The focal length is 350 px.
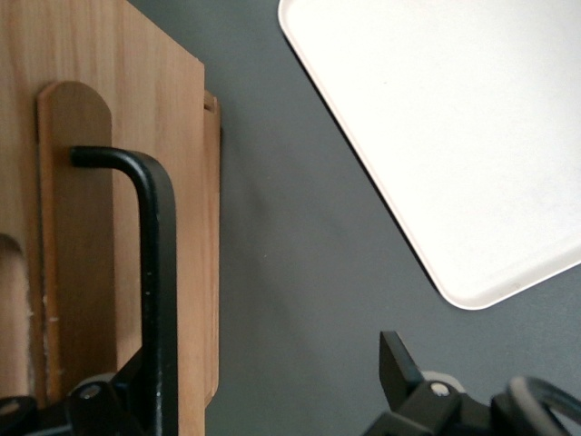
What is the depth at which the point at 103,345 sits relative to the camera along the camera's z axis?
133 millimetres

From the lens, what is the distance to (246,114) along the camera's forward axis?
388mm

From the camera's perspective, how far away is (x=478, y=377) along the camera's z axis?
0.370 meters

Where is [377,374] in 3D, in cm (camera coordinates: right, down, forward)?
(9.2, 17.6, 39.1)

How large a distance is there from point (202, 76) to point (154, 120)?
0.071 meters

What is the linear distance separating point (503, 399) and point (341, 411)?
35.7cm

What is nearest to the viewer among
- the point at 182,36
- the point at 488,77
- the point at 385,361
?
the point at 385,361

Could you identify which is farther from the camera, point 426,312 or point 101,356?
point 426,312

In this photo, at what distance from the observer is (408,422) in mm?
77

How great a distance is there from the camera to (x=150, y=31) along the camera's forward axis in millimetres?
172

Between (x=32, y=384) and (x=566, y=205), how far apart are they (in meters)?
0.422

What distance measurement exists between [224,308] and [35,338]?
12.52 inches

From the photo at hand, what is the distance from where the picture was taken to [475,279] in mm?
360

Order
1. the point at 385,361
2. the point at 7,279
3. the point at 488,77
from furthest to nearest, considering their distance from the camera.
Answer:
the point at 488,77
the point at 385,361
the point at 7,279

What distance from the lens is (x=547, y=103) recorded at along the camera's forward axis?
333mm

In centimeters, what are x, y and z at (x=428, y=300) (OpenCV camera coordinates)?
(14.2, 8.7, 37.2)

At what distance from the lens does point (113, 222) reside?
14.2 cm

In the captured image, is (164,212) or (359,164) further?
(359,164)

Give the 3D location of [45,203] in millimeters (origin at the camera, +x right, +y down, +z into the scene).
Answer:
(-79, -5, 110)

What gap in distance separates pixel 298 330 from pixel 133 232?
0.938 feet

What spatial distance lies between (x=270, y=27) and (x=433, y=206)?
256 millimetres

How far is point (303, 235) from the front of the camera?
1.280ft

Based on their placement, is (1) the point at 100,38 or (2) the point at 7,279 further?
(1) the point at 100,38
